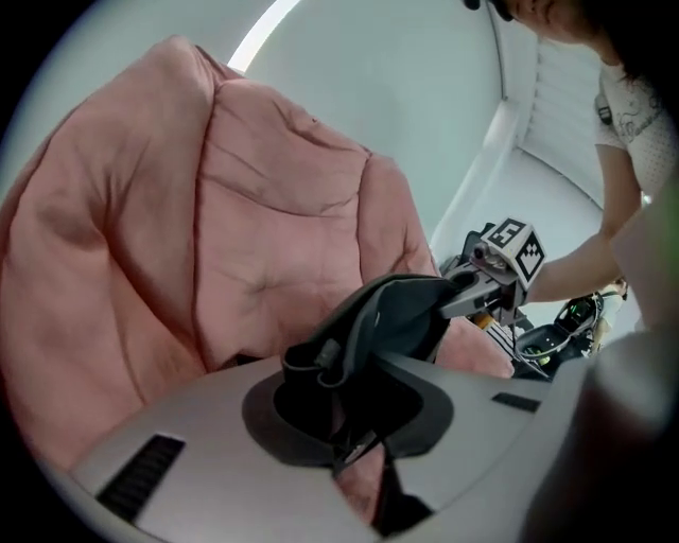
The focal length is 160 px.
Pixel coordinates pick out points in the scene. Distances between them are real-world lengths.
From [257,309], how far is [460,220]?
185.6 centimetres

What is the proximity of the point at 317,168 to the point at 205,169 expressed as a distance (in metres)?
0.19

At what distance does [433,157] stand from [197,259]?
1.12 metres

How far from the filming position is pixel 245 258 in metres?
0.22

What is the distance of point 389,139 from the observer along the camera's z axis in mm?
510

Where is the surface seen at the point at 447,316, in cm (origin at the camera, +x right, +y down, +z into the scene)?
(15.2, 6.6, 19.8)

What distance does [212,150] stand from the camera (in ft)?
0.51

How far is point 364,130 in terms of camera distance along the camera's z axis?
1.429 feet

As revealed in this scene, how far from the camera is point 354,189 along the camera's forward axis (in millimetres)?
373

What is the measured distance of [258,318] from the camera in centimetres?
22.8

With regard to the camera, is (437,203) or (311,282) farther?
(437,203)

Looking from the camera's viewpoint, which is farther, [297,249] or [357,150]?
[357,150]

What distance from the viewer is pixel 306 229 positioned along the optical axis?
0.31m

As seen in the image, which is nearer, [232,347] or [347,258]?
[232,347]

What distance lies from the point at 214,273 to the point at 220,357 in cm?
11.4

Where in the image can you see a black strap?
(355, 424)

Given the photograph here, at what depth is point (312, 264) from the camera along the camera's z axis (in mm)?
319

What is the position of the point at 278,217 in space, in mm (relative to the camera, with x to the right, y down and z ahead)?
(-111, -95, 269)
